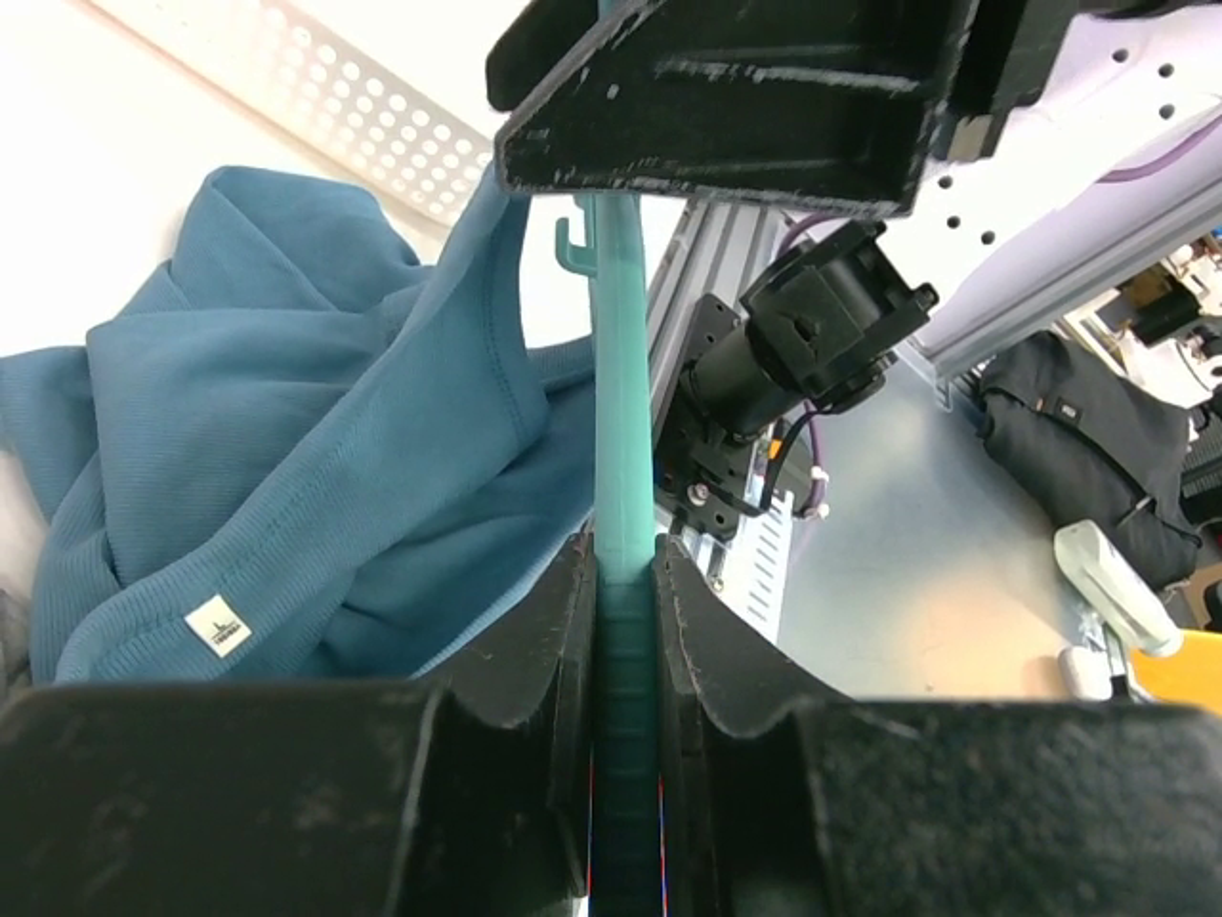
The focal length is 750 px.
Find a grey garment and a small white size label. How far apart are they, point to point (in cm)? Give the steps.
Grey garment: pixel (14, 616), depth ≈ 22.1 cm
Small white size label: pixel (214, 621), depth ≈ 21.7 cm
Offset in the image plane ≈ 6.3 cm
Depth offset = 22.1 - 21.7 = 0.4 cm
Total distance = sqrt(offset in the image plane^2 + depth offset^2) = sqrt(6.3^2 + 0.4^2) = 6.3 cm
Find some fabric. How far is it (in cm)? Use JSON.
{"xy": [316, 430], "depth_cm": 23.7}
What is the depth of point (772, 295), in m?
0.40
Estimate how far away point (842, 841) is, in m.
0.03
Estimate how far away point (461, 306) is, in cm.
23.1
